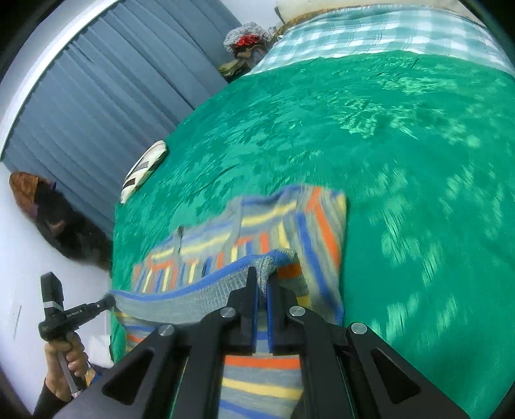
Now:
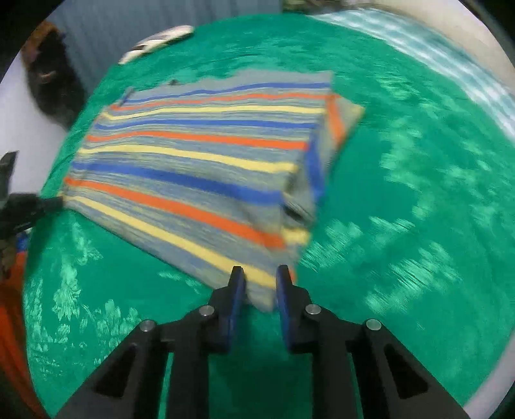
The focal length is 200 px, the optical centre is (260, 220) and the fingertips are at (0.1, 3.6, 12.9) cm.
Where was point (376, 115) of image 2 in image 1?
[360, 188]
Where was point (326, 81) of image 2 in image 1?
[303, 178]
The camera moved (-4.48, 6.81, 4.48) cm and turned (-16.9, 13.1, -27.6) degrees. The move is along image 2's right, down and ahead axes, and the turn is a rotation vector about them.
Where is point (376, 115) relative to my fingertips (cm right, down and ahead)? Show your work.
Same point in image 1: (360, 188)
Lens distortion: too large to triangulate
Estimated depth ≈ 17.1 cm
Right of the camera ≈ 12.9 cm
Down from the camera ≈ -11.7 cm
Offset = (right, down, depth) - fingertips = (12.9, -11.7, 17.1) - (0.1, 3.6, 12.9) = (12.8, -15.3, 4.2) cm
Between the fingers? no
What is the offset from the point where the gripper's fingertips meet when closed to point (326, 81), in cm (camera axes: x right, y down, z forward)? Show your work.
Same point in image 1: (303, 178)
Lens distortion: too large to triangulate
Estimated depth ≈ 19.4 cm
Right of the camera ≈ 8.3 cm
Down from the camera ≈ -17.4 cm
Offset = (right, down, depth) - fingertips = (8.3, -17.4, 19.4) - (0.1, 3.6, 12.9) = (8.2, -21.0, 6.5) cm
Between the fingers? no
